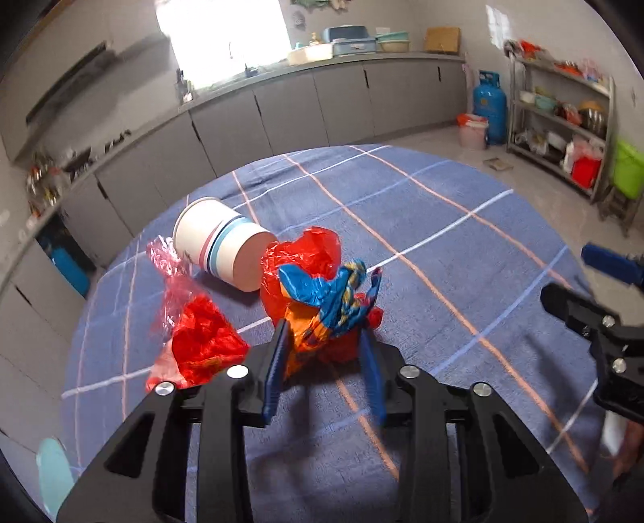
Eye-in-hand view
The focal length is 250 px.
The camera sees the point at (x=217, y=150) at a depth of 1.43 m.
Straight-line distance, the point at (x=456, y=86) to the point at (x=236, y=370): 2.75 m.
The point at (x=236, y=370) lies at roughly 0.08 m from the camera.
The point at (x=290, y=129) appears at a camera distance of 1.55 m.
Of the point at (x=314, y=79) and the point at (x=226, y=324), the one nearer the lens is the point at (x=226, y=324).
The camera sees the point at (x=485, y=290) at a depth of 0.15 m.
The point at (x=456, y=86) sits 1.70 m from the camera.
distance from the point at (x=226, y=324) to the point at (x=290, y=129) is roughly 1.72 m
